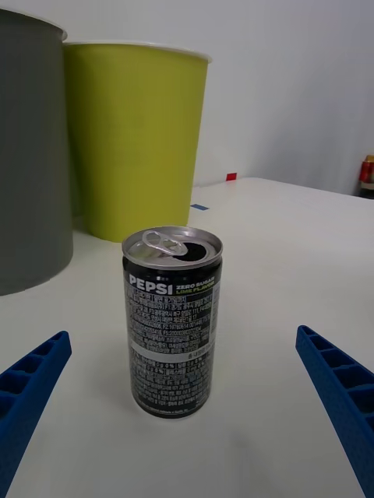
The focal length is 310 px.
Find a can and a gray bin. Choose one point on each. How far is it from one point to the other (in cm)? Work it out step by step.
Can: at (171, 289), depth ~ 14.1 cm
Gray bin: at (35, 219), depth ~ 28.9 cm
Gap across the image ~ 14.4 cm
Depth gap = 28.9 - 14.1 = 14.8 cm
Straight-line distance = sqrt(gap across the image**2 + depth gap**2) = sqrt(14.4**2 + 14.8**2) = 20.6 cm
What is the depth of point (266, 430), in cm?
17.5
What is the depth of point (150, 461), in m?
0.16
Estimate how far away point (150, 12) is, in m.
0.50
